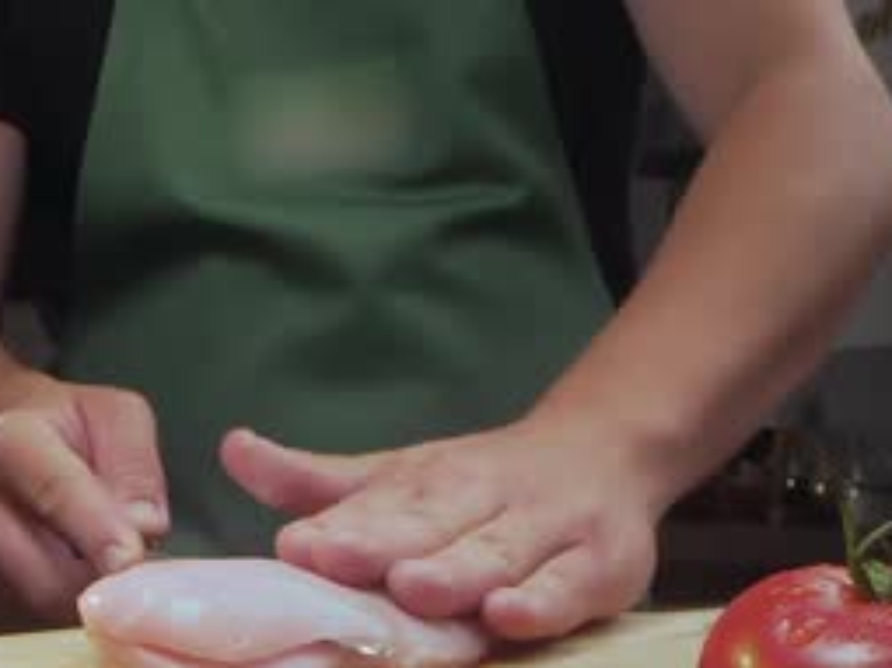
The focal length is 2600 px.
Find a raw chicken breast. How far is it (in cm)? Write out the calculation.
Location: (257, 638)
Edge pixels: (85, 631), (484, 648)
Size in pixels = √((484 − 85)² + (648 − 631)²) = 399 px
Physical size ≈ 13.2 cm
Distance from the camera = focal length × physical size ÷ size in pixels = 2600 × 13.2 ÷ 399 = 86.0 cm
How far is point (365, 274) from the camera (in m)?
1.183
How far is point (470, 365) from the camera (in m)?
1.210
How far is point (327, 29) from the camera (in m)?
1.212
